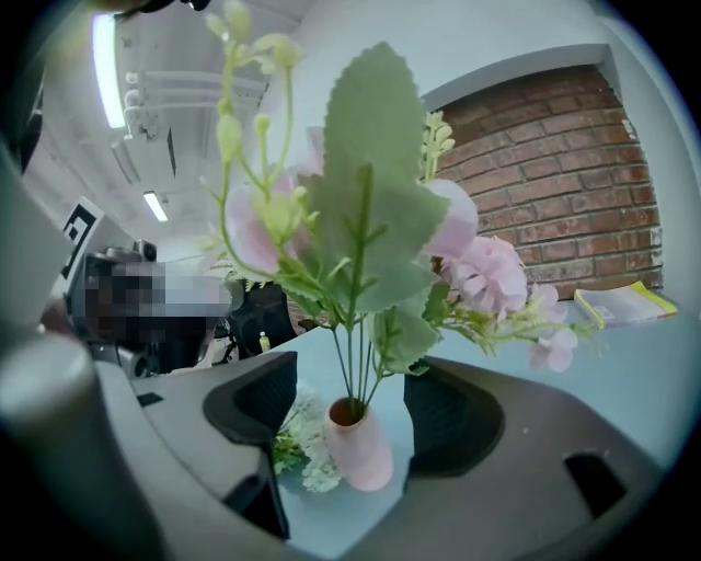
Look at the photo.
Is point column 210, row 311 nearer to the camera than point column 308, row 405, or the other way round?
Closer: point column 210, row 311
Estimate depth: point column 252, row 302. [mm]
Its depth is about 1146 mm.
Point column 252, row 302 and point column 312, row 377: distance (mm)?
Roughly 1027 mm in a straight line.
Hey, which is nearer the camera, point column 312, row 377 or point column 492, row 230?
Point column 312, row 377 is the nearer one.
What depth does the camera see point column 210, row 157 at (mm)?
Close to 1825 mm.
Find the distance between point column 275, row 342 and the camera. [mm]
Point column 275, row 342 sits about 1138 mm away.
